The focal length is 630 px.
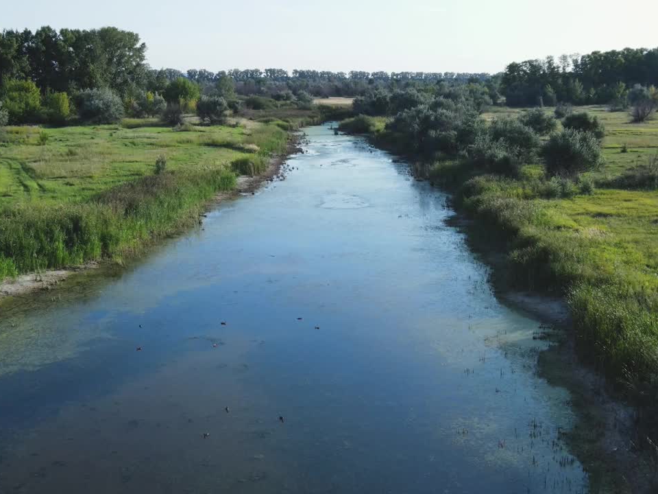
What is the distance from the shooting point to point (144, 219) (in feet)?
98.7

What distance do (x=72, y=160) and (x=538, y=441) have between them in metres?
41.1

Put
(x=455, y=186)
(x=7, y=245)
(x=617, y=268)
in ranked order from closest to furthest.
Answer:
1. (x=617, y=268)
2. (x=7, y=245)
3. (x=455, y=186)

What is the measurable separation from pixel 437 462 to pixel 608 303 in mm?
7447

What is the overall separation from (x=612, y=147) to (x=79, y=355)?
4773 centimetres

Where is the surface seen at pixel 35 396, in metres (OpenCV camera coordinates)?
(-7.18, 3.66, 15.50)

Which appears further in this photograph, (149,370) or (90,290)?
(90,290)

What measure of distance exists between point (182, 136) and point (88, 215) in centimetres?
3970

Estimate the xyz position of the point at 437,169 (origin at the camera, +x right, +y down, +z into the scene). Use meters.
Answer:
(8.31, -5.90, 47.84)

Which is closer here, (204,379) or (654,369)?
(654,369)

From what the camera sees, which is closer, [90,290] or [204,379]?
[204,379]

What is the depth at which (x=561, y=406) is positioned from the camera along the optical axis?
14547 millimetres

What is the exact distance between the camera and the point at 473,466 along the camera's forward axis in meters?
12.4

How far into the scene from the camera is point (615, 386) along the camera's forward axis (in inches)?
568

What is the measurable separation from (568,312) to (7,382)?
1579 cm

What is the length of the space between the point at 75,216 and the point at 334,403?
54.2 feet

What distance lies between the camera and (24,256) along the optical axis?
950 inches

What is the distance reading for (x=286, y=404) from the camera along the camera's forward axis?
1501 cm

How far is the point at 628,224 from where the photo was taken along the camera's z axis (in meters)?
26.6

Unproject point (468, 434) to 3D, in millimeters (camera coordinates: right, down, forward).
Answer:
(3008, 4040, 13480)

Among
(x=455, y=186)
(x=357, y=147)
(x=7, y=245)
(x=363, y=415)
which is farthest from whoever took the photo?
(x=357, y=147)

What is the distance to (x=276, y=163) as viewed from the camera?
5630cm

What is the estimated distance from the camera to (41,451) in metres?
13.1
